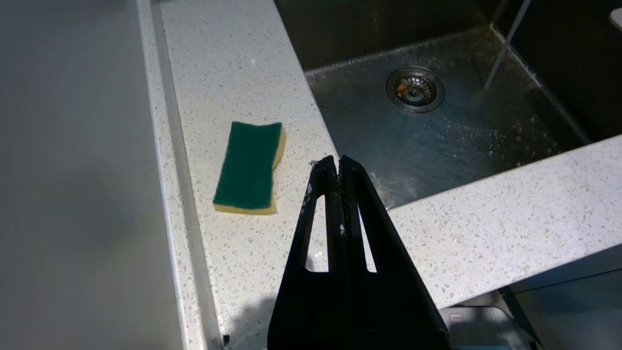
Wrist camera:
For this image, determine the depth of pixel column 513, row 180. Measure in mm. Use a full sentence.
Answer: In camera coordinates, pixel column 513, row 180 has a depth of 339 mm.
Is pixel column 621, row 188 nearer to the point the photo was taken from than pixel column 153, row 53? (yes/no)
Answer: Yes.
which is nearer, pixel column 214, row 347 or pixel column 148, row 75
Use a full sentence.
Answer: Between pixel column 148, row 75 and pixel column 214, row 347, the nearer to the camera turns out to be pixel column 214, row 347.
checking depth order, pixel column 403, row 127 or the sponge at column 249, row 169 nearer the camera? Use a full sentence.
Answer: From the camera's viewpoint, the closer of pixel column 403, row 127 and the sponge at column 249, row 169 is the sponge at column 249, row 169.
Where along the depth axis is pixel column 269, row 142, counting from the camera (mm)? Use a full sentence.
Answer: Looking through the camera, pixel column 269, row 142 is about 384 mm away.
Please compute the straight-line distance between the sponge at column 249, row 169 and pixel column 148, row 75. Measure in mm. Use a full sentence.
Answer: The sponge at column 249, row 169 and pixel column 148, row 75 are 175 mm apart.
